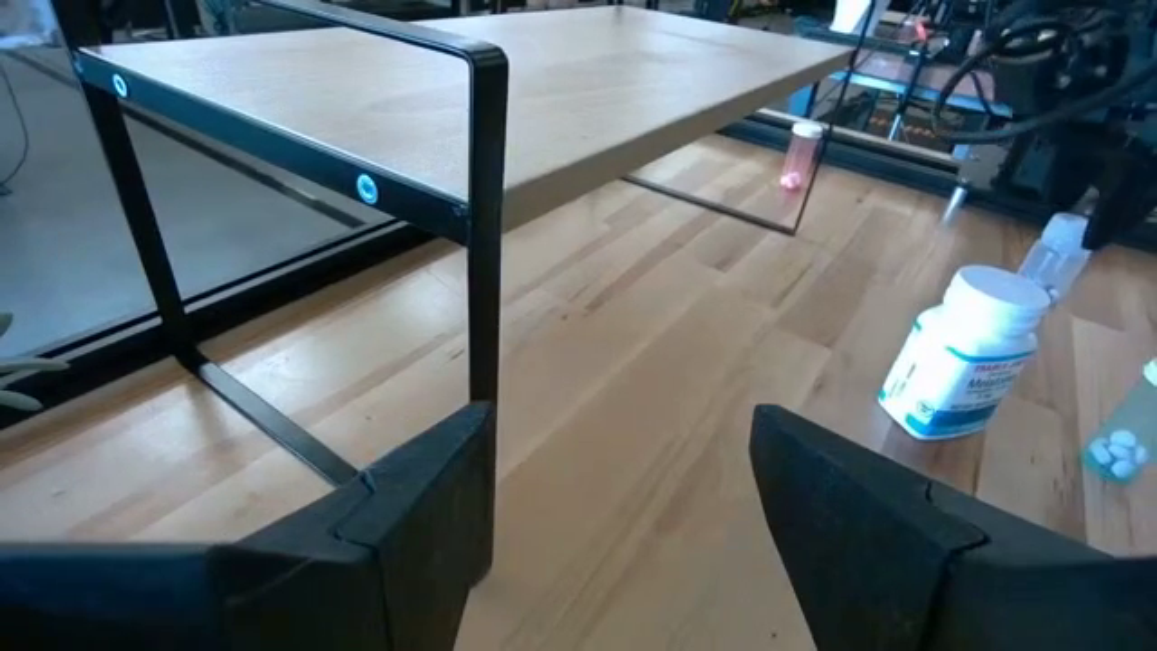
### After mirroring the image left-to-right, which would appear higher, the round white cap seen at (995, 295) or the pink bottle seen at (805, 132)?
the pink bottle

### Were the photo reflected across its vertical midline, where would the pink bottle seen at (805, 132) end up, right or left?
left

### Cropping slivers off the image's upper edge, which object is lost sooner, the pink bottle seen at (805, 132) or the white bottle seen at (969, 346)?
the pink bottle

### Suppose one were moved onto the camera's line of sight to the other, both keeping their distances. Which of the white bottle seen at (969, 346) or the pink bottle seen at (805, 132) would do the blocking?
the white bottle

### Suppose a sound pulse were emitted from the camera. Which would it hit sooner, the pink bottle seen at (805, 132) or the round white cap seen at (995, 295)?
the round white cap

